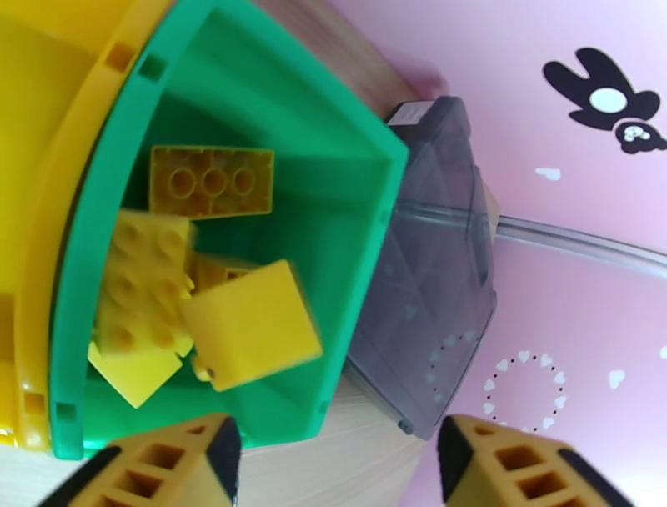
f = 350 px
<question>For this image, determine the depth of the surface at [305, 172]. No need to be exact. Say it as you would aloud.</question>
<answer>Seventeen centimetres</answer>
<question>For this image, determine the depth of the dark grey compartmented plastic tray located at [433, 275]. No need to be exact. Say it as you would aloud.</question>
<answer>Twenty-five centimetres</answer>
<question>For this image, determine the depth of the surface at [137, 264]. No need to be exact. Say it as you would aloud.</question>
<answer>Ten centimetres</answer>
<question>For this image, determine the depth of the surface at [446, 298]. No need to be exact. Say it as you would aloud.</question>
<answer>Twenty-eight centimetres</answer>
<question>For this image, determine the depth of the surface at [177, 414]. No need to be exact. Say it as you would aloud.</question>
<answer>Fifteen centimetres</answer>
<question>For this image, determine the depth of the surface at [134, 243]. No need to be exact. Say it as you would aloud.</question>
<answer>Ten centimetres</answer>
